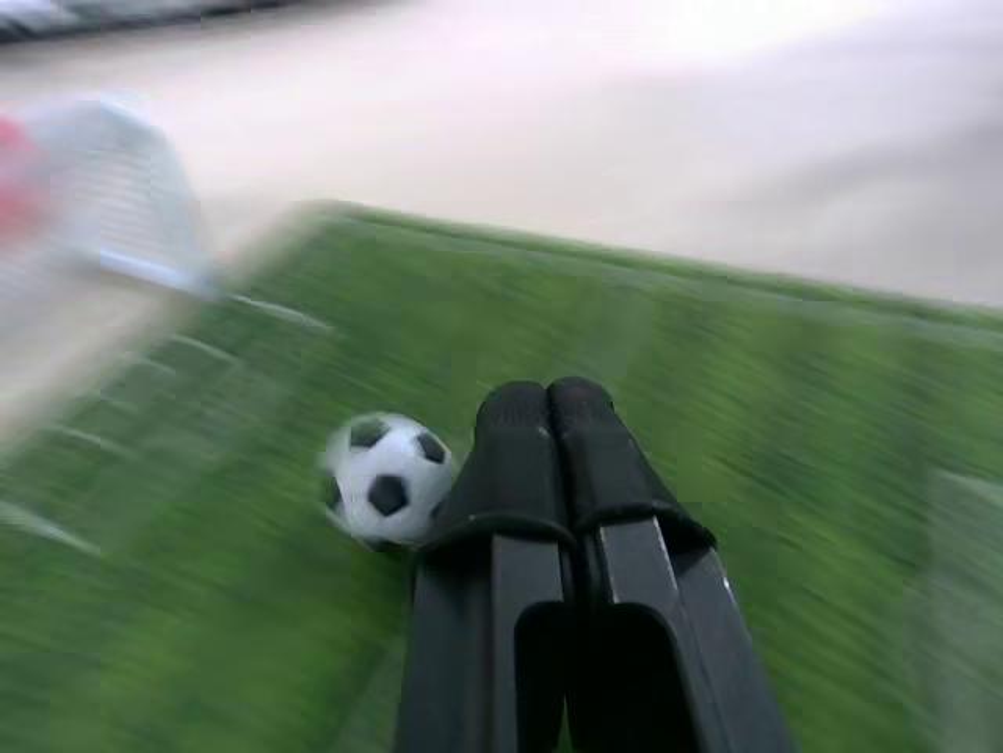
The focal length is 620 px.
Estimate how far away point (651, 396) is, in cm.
13.9
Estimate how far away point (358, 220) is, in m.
0.228
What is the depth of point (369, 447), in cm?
11.6
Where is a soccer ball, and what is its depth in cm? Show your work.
Location: (389, 479)
Edge pixels: (354, 535), (411, 420)
Size in pixels = √((411 - 354)² + (535 - 420)²) = 128 px
Real size ≈ 2.4 cm
Depth = focal length · real size / size in pixels = 620 · 2.4 / 128 = 11.6 cm
